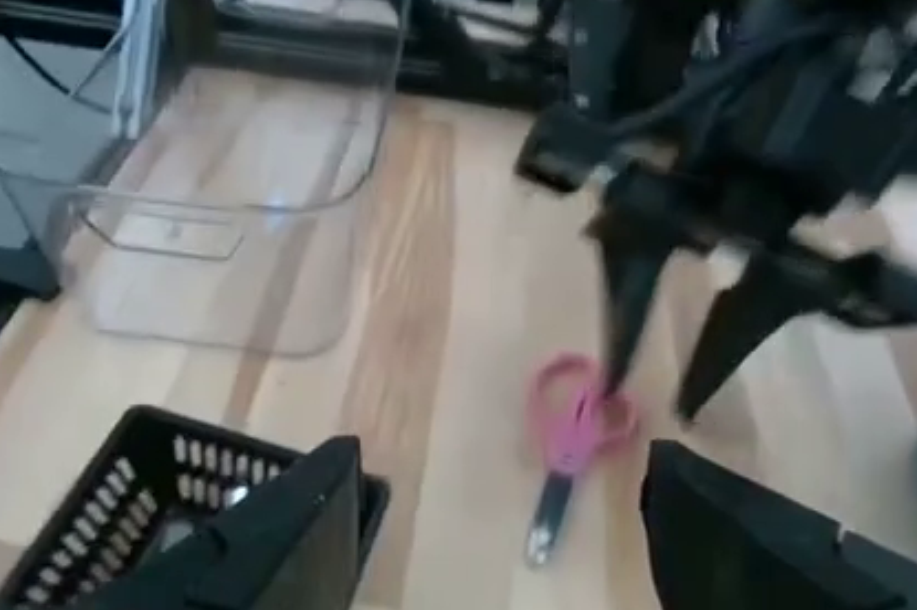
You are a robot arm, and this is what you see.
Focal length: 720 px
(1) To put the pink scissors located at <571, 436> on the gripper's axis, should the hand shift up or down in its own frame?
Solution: down
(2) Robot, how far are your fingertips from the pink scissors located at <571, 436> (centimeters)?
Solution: around 26.0 centimeters
